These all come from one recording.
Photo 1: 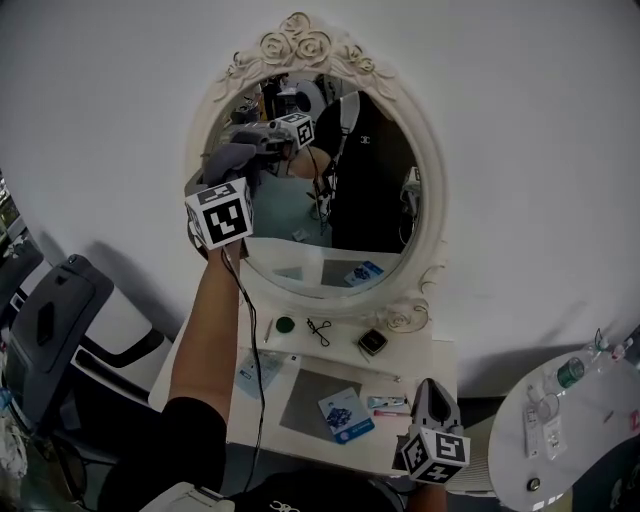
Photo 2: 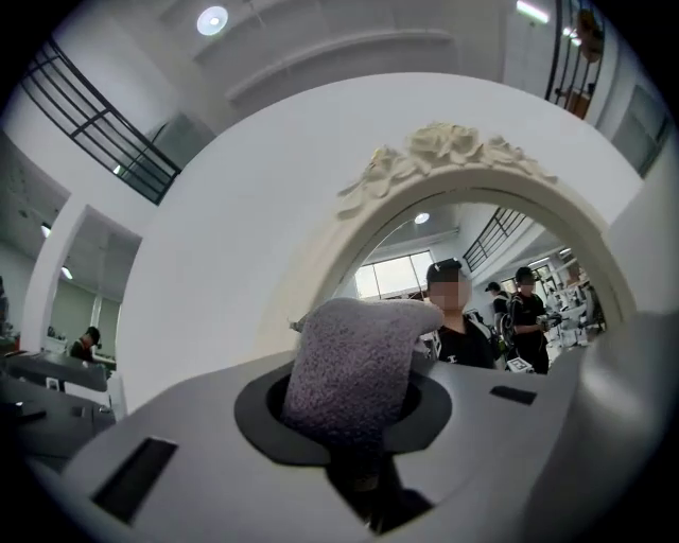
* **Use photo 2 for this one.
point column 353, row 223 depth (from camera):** 14.9 cm
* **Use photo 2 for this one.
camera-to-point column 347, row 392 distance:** 6.3 cm
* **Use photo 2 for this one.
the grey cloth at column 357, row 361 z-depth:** 6.8 cm
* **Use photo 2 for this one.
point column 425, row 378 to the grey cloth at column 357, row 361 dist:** 3.6 cm
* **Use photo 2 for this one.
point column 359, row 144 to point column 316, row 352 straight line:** 24.0 cm
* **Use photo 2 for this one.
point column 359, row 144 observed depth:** 18.4 cm
